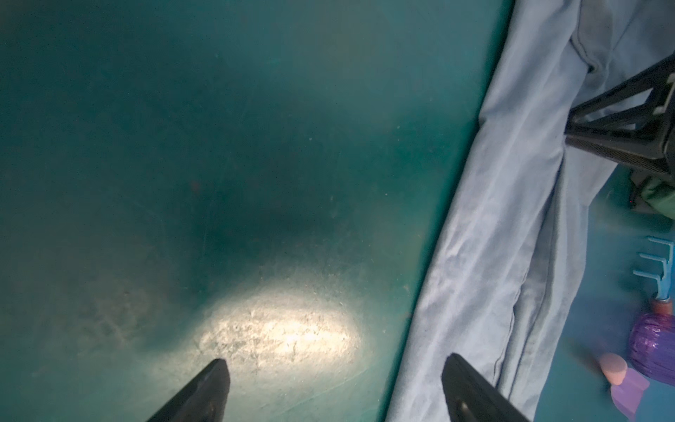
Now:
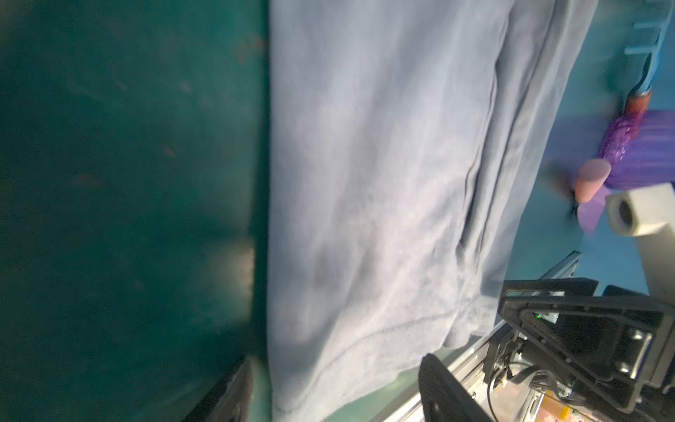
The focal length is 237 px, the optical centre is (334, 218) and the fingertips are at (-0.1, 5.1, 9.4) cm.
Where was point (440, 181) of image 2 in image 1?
[478, 365]
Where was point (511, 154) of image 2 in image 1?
[526, 356]
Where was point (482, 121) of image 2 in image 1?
[503, 337]
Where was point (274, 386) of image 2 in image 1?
out of view
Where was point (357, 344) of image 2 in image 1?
out of view
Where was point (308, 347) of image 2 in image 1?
out of view
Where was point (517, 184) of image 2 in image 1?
[535, 370]
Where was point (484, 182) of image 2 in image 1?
[507, 370]
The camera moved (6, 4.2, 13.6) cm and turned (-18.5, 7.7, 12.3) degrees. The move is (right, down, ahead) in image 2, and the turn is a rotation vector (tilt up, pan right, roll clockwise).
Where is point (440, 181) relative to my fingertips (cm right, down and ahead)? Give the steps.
Same point in image 1: (478, 365)
Lens distortion: small, but non-square pixels can throw off triangulation
Depth ≈ 12.0 cm
Right of the camera = (x − centre x) × depth / focal length = (440 − 334) × 12.0 / 237 = 5.4 cm
Down from the camera = (y − centre y) × depth / focal length = (181 − 218) × 12.0 / 237 = -1.9 cm
From the fingertips = (right, down, depth) − fingertips = (5.4, -1.9, 12.0) − (-0.1, 5.1, 9.4) = (5.5, -7.0, 2.6) cm
Between the fingers? no
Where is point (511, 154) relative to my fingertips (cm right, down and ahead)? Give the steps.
Same point in image 1: (526, 356)
Lens distortion: small, but non-square pixels can throw off triangulation
Depth ≈ 15.2 cm
Right of the camera ≈ 11.4 cm
Down from the camera ≈ -3.9 cm
From the fingertips = (right, down, depth) − fingertips = (11.4, -3.9, 15.2) − (-0.1, 5.1, 9.4) = (11.5, -9.0, 5.8) cm
Between the fingers? no
